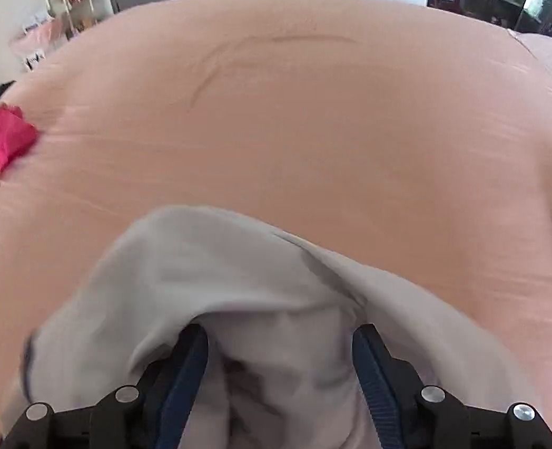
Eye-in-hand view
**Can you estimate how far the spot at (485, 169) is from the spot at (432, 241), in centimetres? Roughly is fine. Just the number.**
13

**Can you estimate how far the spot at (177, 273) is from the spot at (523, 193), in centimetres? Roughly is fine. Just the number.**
32

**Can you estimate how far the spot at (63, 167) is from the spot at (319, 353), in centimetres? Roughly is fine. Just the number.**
35

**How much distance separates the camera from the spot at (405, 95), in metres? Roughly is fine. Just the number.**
0.36

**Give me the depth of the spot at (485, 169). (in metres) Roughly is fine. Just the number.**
0.28

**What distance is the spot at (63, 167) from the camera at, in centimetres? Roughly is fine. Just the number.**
32

